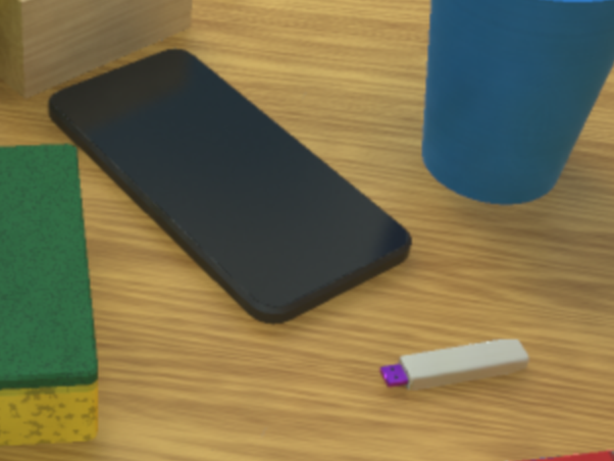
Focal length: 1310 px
Please tell me the depth of pixel <134, 128> as seen from the camera.
Answer: Depth: 20.1 inches.
Depth reading at the phone at <230, 185>?
Answer: Roughly 19.4 inches.
Depth of pixel <399, 51> from the viewer?
Answer: I'd estimate 22.9 inches.
The phone at <230, 185> and pixel <134, 128>: distance?
Answer: Somewhere around 1.9 inches.
quick check: pixel <248, 460> or pixel <240, 6> closer to cam?
Answer: Pixel <248, 460> is the nearer one.
Given 8 inches, is pixel <14, 242> nearer the camera than that? Yes or no?
Answer: No
Is pixel <573, 167> less than 10 inches from the camera? Yes or no?
Answer: No
